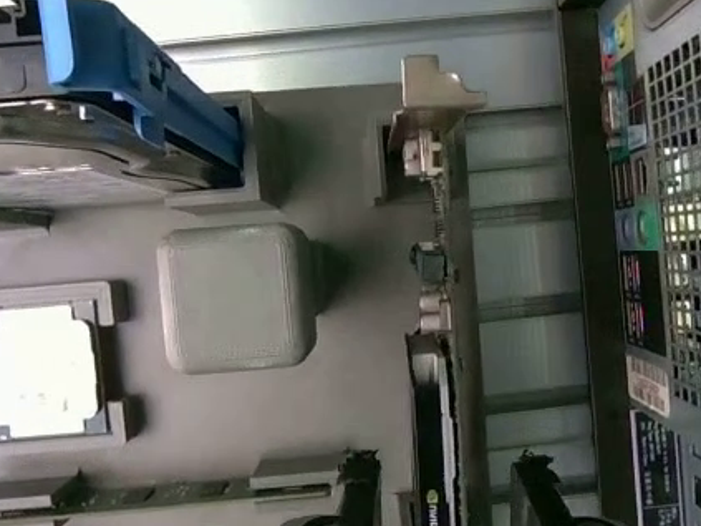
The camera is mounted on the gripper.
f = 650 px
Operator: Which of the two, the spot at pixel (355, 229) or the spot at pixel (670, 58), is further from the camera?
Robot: the spot at pixel (355, 229)
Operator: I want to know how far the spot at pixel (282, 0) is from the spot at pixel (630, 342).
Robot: 19.8 centimeters
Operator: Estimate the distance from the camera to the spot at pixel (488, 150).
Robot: 27.2 centimeters
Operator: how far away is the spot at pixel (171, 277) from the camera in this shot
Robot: 13.2 centimeters
